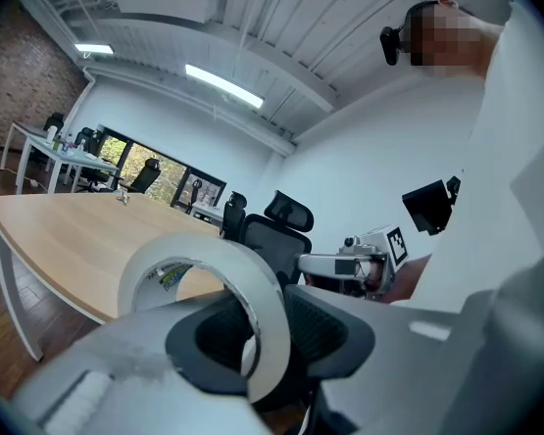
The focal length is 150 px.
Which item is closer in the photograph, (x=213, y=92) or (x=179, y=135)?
(x=213, y=92)

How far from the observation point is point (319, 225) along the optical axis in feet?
4.546

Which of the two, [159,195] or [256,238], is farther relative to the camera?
[159,195]

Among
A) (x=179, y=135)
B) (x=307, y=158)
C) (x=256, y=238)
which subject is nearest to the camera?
(x=256, y=238)

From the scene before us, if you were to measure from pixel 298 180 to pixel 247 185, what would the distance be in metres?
1.421

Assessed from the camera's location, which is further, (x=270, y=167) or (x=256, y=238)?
(x=270, y=167)

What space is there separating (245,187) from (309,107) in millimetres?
1964

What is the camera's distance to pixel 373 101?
109.5 cm

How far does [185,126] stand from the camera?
2482mm

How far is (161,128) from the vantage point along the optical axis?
2.320 m

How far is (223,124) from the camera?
8.869 ft

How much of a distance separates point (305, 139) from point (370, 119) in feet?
4.126

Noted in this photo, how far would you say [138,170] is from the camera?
2.424 meters

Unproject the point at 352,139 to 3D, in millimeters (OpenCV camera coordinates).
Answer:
(827, -780, 1301)

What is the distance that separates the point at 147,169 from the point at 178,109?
6.055 ft

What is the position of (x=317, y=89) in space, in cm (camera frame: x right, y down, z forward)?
(56.9, -152.9, 139.9)

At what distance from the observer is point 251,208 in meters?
3.069

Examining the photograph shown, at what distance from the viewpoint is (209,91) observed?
79.87 inches

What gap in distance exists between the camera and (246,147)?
294.1 centimetres

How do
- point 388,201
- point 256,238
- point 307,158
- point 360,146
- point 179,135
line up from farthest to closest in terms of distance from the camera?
1. point 179,135
2. point 307,158
3. point 360,146
4. point 388,201
5. point 256,238

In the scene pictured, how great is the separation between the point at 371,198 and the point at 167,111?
3858 mm

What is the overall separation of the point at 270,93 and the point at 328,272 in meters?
2.808

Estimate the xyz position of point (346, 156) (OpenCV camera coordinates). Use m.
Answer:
(0.746, -0.598, 1.325)
